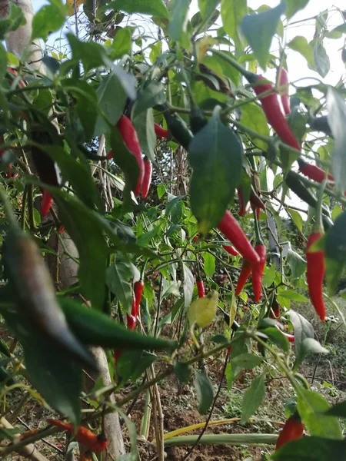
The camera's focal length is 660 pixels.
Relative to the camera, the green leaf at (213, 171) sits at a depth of 16 in.
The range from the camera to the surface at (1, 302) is 16 in.
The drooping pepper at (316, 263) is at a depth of 18 in.
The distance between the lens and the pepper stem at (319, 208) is 18 in.
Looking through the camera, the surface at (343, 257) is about 15 in away.
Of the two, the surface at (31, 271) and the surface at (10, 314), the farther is the surface at (10, 314).
